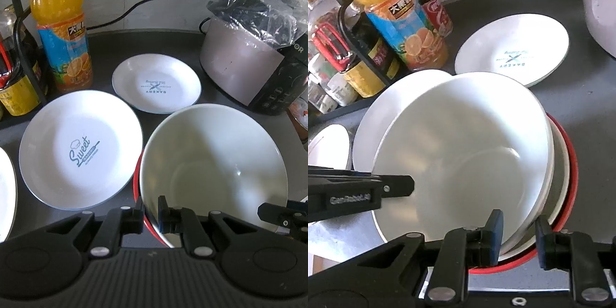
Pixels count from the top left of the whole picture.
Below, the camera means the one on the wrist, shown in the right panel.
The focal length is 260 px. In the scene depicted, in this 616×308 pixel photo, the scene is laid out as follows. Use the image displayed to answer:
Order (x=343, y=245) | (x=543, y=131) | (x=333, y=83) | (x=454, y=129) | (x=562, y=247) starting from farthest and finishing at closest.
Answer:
(x=333, y=83)
(x=343, y=245)
(x=454, y=129)
(x=543, y=131)
(x=562, y=247)

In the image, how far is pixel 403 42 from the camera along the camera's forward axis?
0.407 meters

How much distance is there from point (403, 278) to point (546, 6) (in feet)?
1.718

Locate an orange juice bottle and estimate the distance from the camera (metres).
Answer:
[399, 9], 0.356 metres

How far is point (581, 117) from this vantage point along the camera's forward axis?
1.009 feet

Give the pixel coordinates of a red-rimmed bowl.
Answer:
(572,186)

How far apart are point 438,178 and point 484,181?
0.042 meters

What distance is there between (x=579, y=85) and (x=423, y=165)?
246 mm

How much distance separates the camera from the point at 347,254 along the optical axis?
387 mm

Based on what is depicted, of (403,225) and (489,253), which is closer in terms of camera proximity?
(489,253)

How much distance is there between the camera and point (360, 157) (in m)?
0.414

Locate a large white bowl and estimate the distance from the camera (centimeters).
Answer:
[463, 151], 23.3 centimeters

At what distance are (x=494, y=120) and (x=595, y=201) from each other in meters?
0.152

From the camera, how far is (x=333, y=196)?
0.437 ft

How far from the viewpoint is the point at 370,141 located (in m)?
0.436

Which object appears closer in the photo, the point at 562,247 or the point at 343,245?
the point at 562,247

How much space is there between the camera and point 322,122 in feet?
2.004

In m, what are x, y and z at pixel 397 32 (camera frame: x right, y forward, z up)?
(-0.114, 0.386, 0.195)

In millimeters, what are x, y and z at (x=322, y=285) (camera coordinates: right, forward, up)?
(-41, 58, -35)

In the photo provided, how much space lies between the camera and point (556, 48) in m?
0.352
